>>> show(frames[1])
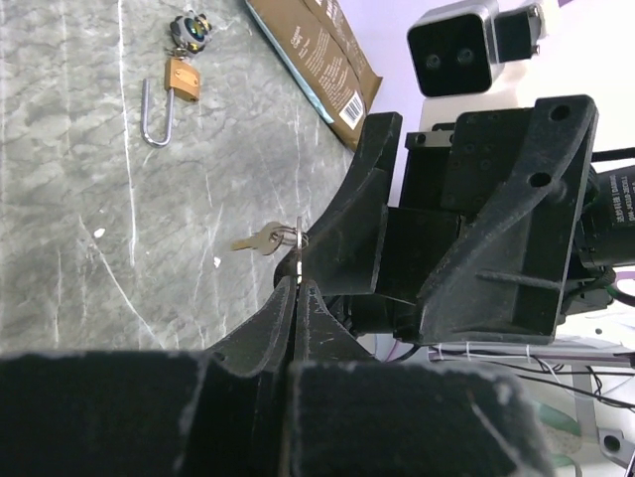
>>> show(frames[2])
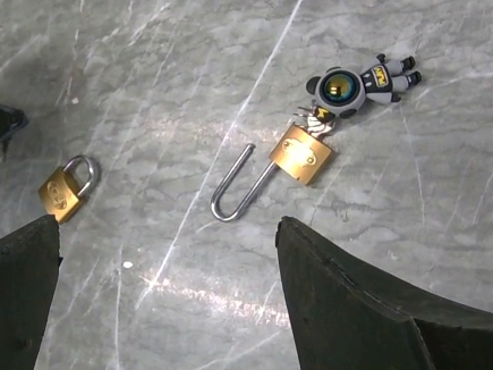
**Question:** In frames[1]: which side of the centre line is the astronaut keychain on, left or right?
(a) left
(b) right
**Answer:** (a)

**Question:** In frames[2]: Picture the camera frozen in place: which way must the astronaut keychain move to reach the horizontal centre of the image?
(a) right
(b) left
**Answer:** (b)

